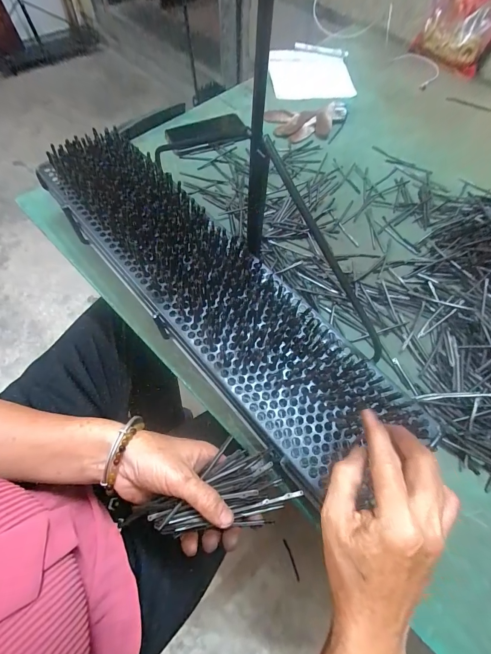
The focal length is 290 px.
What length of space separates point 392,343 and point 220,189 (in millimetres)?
406

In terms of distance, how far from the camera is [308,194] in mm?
562

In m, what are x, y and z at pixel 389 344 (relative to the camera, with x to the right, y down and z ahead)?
(0.212, 0.026, 0.434)

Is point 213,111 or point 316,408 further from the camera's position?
point 213,111

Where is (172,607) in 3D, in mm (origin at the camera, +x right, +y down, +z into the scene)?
(-86, 330, 346)

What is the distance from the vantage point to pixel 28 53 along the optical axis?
173.6cm

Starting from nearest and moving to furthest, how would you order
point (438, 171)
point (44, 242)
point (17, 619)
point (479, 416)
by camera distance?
point (17, 619), point (479, 416), point (438, 171), point (44, 242)

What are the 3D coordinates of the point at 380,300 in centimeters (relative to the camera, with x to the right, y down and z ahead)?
(21.4, -4.3, 46.7)

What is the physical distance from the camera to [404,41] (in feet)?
2.821

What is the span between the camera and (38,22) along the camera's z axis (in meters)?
1.691

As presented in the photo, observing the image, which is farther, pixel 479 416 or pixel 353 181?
pixel 353 181

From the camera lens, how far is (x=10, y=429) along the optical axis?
0.875ft

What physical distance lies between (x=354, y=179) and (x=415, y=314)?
309 millimetres

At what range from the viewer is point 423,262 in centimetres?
49.4

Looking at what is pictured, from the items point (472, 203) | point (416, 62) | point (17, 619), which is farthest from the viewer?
point (416, 62)

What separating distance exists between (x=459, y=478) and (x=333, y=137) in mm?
660

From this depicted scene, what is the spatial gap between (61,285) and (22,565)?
114.0 cm

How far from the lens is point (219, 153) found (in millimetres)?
602

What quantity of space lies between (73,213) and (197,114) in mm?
400

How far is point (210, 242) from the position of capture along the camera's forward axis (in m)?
0.355

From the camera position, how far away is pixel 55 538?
23.0 centimetres

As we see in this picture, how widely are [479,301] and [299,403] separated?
34.8 centimetres

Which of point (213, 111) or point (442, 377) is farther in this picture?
point (213, 111)
